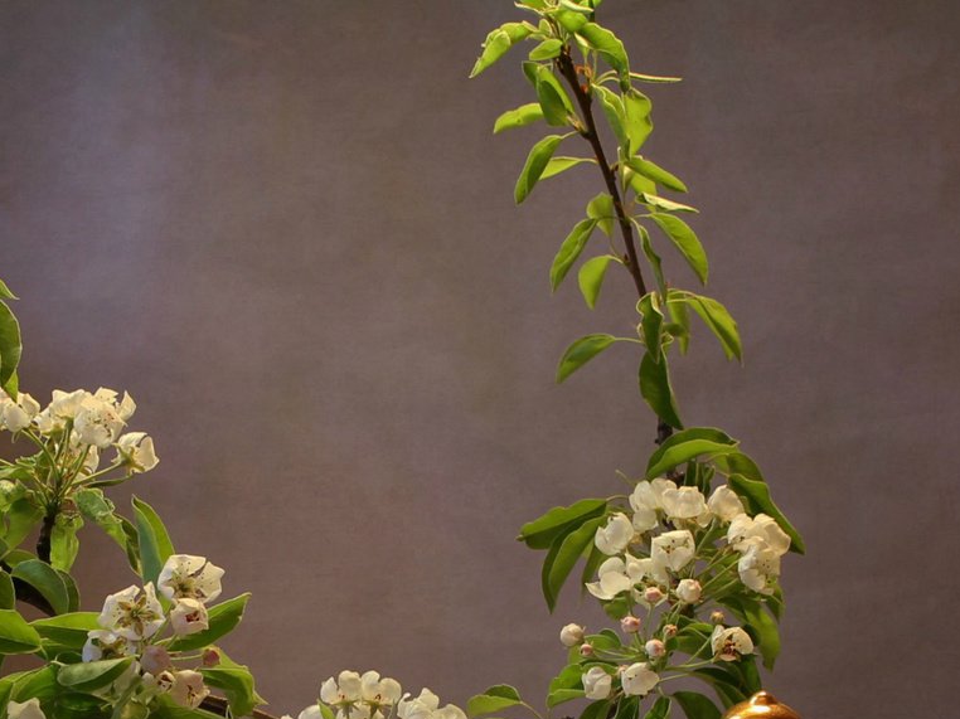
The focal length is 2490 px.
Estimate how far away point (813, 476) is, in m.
1.822
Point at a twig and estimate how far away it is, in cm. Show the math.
Location: (609, 185)
Edge pixels: (568, 48), (670, 436)
Span in pixels = √((670 − 568)² + (436 − 48)²) = 401 px
Physical span ≈ 23.8 cm
Distance from the camera = focal length × physical span / span in pixels = 2490 × 23.8 / 401 = 147.8 cm
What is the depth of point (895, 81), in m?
1.801
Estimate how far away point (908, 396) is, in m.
1.815
